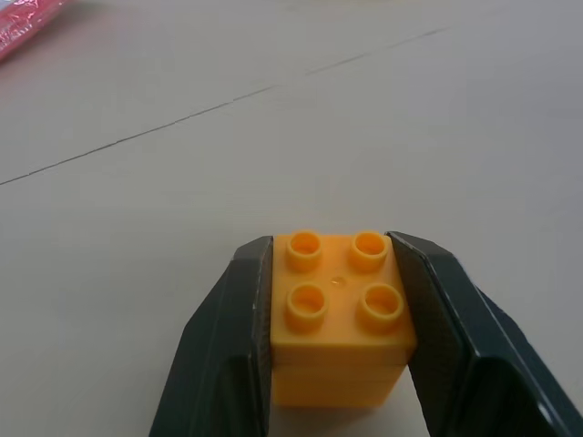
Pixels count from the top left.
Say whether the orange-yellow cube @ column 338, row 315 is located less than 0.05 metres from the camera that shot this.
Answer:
no
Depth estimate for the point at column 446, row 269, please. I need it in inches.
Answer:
2.8
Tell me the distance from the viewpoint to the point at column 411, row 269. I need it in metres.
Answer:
0.079
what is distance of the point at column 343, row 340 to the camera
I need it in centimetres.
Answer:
7.3
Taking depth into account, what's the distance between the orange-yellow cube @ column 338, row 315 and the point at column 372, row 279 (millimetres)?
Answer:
13
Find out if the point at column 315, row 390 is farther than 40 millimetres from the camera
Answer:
yes
